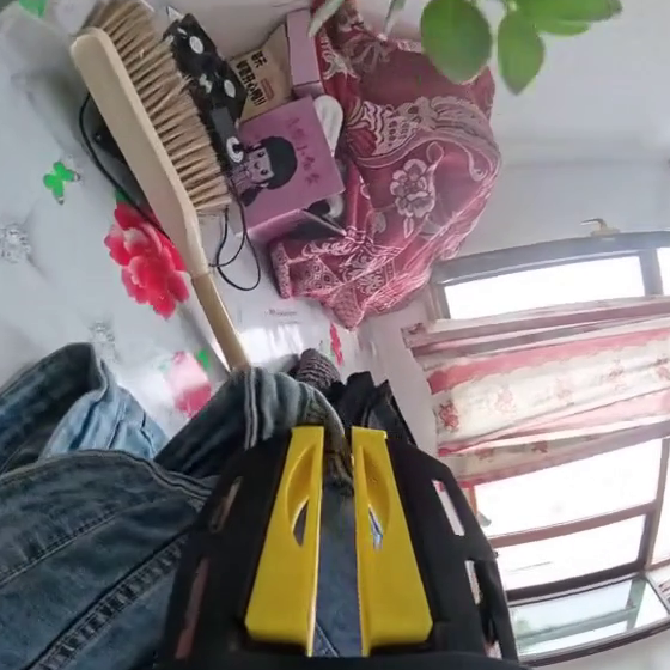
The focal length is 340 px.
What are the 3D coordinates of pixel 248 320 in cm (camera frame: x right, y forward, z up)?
(-16.3, 63.8, 3.2)

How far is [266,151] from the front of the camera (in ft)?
2.104

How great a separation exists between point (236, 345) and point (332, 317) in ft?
2.684

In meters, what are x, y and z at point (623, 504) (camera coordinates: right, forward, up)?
(2.232, 1.748, -1.119)

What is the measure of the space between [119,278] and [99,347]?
0.298 feet

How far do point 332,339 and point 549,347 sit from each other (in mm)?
1157

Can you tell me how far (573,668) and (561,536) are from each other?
3.660 feet

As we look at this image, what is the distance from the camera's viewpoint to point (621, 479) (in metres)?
1.759

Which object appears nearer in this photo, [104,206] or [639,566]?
[104,206]

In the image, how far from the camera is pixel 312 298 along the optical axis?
1090mm

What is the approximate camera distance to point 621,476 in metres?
1.756

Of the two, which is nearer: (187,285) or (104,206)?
(104,206)

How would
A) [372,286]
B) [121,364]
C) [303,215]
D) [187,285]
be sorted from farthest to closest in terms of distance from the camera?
[372,286]
[303,215]
[187,285]
[121,364]

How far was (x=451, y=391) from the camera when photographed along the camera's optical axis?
1653mm

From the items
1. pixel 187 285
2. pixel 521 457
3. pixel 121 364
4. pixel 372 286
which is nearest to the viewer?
pixel 121 364

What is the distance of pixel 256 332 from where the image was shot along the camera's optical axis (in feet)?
2.164

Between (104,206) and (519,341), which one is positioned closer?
(104,206)

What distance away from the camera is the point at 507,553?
6.401 feet

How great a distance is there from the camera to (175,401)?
0.375m

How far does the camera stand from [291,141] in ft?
2.069

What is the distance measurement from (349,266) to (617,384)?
162.1 centimetres

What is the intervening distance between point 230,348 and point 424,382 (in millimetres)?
1442

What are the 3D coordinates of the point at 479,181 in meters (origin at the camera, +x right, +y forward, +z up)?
(0.357, 0.806, 0.415)
